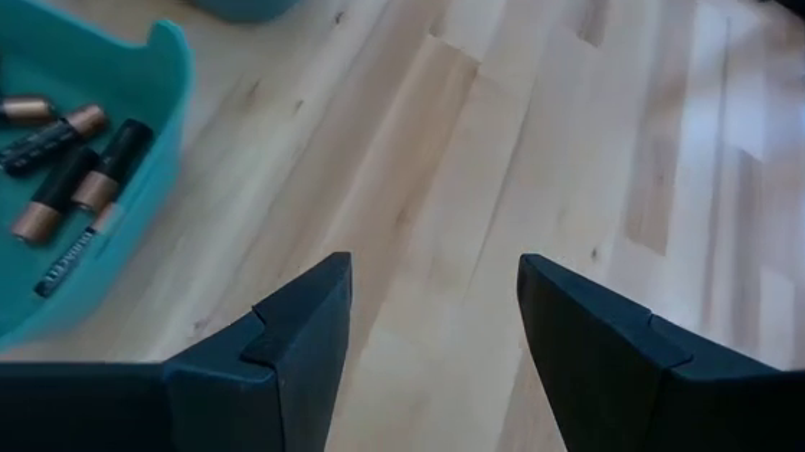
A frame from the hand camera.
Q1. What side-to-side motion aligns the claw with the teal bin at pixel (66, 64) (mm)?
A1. 171 millimeters to the left

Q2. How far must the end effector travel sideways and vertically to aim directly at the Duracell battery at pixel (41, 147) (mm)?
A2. 175 millimeters to the left; 4 millimeters up

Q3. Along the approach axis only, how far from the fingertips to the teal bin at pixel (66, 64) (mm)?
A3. about 137 millimeters

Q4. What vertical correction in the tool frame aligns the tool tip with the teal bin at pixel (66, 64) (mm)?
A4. 40 millimeters up

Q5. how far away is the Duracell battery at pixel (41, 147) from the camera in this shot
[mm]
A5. about 214 millimeters

